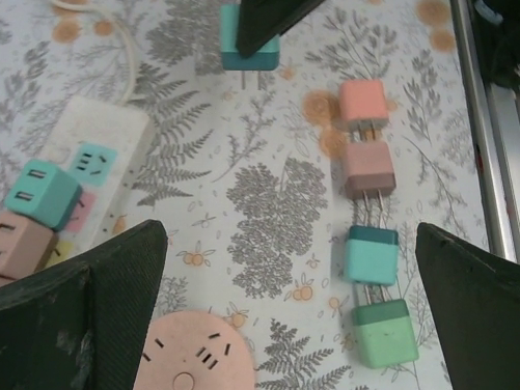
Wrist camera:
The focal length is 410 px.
**my fingertips and the tan-pink plug at pixel column 4, row 246, less than 14 centimetres apart?**
no

**Tell me whether the teal cube plug at pixel column 43, row 194 is left or right of the end effector.**
left

**how far in front of the tool tip is the teal cube plug at pixel column 43, row 194, along the approach
[centimeters]**
9.3

